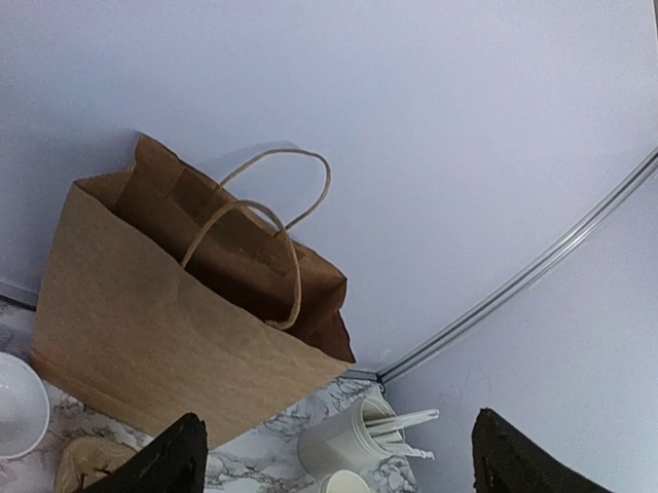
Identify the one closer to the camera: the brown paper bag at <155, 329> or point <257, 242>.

The brown paper bag at <155, 329>.

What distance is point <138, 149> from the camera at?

~278 mm.

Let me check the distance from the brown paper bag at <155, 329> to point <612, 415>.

~802 mm.

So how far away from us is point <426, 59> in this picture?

~316 mm.

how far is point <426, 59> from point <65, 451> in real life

~559 mm.

